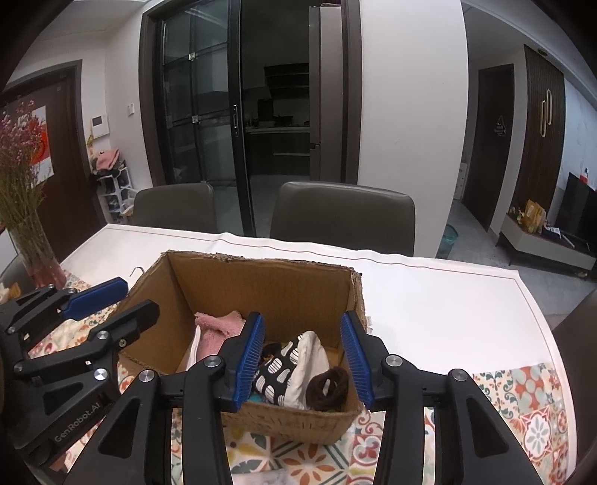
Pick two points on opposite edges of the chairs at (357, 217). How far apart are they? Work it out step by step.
Real size ≈ 36.8 cm
Opposite edges: (274, 207), (415, 225)
Size in pixels = sqrt((415 - 274)^2 + (225 - 207)^2) = 142 px
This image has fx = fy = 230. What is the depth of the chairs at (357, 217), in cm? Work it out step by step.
Depth = focal length * real size / size in pixels = 230 * 36.8 / 142 = 59.6 cm
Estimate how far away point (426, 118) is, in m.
0.91
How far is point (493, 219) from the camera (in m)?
1.93
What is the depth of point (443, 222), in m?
1.21
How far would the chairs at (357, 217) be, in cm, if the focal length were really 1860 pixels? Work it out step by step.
Depth = focal length * real size / size in pixels = 1860 * 36.8 / 142 = 482.0 cm
